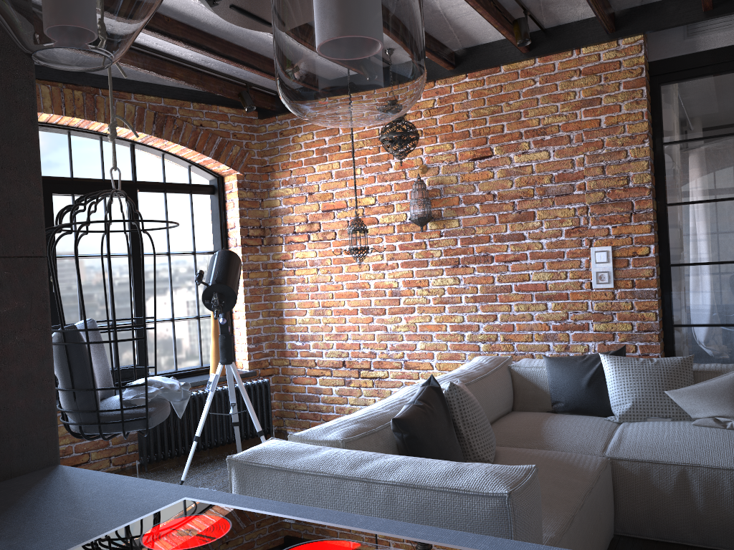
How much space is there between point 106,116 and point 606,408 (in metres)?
3.73

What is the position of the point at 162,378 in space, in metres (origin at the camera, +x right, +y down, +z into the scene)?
(-1.05, 0.51, 3.27)

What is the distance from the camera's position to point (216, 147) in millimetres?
4964

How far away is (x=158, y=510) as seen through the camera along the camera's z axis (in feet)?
3.82

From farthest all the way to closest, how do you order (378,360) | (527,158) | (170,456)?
(378,360) → (170,456) → (527,158)

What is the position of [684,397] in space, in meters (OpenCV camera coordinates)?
(1.58, 0.59, 3.16)

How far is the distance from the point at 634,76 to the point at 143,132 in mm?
3307

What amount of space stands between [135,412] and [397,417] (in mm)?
1250

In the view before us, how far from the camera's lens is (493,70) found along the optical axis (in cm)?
424

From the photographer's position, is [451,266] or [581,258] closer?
[581,258]

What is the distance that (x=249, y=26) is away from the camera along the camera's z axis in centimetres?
230

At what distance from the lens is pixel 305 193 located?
16.6ft

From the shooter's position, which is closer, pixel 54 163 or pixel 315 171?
pixel 315 171

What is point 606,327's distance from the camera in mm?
3937

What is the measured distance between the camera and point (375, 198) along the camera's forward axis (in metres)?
4.73

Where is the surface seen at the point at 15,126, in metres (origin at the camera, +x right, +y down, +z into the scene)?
(-0.82, -0.36, 1.48)

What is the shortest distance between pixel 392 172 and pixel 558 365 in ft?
6.11

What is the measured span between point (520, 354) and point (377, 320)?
1.10 m

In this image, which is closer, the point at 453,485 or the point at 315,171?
the point at 453,485

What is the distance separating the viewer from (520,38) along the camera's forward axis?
3638 mm

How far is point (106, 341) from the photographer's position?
275 cm

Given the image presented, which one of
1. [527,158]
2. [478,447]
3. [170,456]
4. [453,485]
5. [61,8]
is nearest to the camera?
[61,8]

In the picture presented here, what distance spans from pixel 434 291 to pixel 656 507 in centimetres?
213
